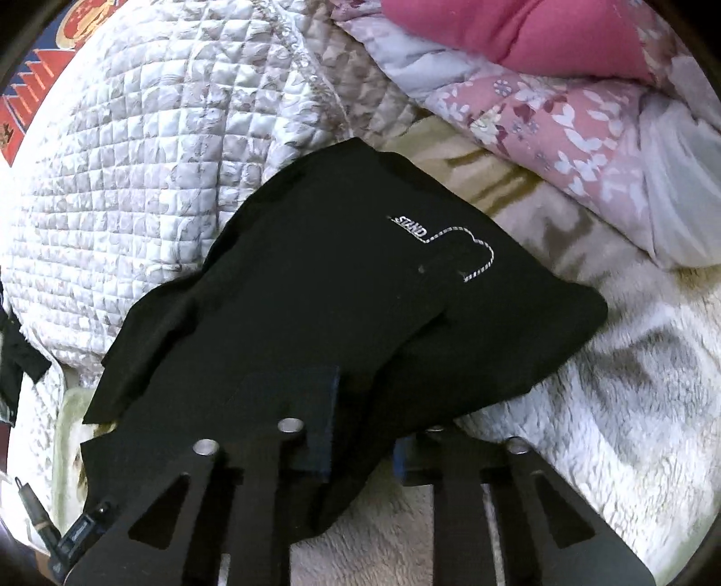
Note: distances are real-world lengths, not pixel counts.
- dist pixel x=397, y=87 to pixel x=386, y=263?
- 29.3 cm
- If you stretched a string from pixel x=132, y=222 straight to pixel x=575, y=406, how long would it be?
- 49.4 cm
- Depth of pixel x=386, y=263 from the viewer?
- 15.0 cm
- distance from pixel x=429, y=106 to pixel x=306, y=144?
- 16.0 cm
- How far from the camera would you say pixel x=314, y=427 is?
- 8.5 cm
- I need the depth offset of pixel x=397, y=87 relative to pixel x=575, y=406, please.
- 20.7 cm
